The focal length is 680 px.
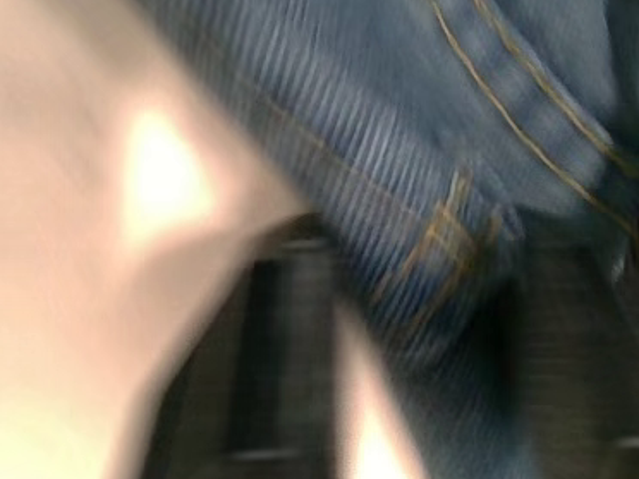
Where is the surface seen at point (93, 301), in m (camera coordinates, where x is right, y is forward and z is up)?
(-0.031, 0.094, -0.008)

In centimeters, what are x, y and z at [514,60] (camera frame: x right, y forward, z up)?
(3.0, 10.1, 2.8)

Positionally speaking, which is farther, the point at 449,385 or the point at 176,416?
the point at 449,385

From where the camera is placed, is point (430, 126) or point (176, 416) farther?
point (430, 126)

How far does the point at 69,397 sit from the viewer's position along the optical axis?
0.314 feet

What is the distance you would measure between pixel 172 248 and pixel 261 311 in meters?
0.028

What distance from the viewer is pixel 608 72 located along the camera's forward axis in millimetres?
104

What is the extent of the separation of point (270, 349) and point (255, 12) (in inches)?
1.61

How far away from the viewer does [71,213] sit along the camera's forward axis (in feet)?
0.304

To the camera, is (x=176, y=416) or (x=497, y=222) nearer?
(x=176, y=416)

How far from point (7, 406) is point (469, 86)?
3.09 inches

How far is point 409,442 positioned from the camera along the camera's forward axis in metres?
0.105

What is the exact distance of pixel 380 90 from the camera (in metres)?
0.090

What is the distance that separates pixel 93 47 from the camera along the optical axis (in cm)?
8.9

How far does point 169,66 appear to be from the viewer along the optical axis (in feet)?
0.300

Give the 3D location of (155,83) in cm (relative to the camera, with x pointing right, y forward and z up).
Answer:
(-2.2, 9.1, 2.1)

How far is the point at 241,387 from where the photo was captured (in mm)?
66

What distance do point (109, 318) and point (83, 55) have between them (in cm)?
3.6

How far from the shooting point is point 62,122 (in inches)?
3.54

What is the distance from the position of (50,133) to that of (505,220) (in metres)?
0.063

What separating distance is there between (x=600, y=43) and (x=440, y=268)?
49 millimetres
